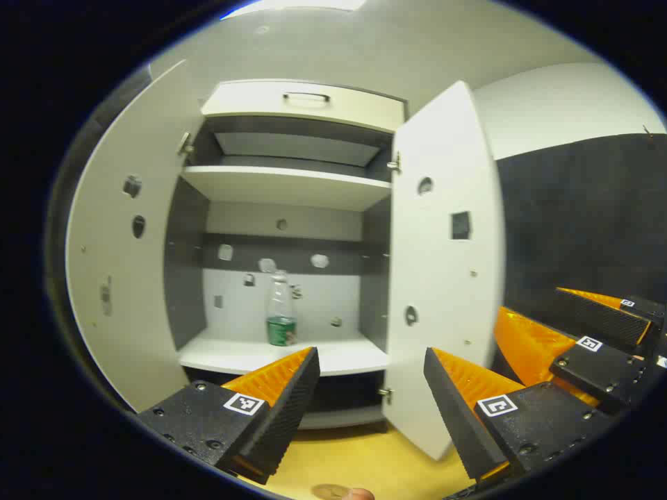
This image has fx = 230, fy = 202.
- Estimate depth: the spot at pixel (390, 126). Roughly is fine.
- About 0.40 meters.
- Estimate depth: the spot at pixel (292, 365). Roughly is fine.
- About 0.12 meters.
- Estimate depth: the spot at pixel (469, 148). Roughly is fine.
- About 0.22 meters.
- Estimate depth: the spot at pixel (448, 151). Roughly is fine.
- About 0.26 meters.
